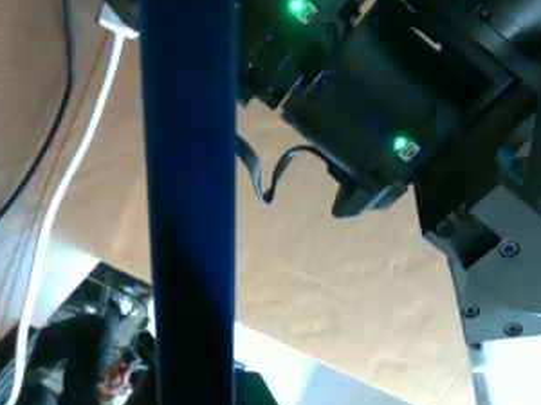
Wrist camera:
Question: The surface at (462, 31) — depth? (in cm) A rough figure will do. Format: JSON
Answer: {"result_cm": 20}

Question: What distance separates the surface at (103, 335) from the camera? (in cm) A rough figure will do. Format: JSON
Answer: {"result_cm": 207}

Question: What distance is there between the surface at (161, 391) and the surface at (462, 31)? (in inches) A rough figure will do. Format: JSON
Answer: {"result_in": 7}

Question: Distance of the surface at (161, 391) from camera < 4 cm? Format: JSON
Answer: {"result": false}

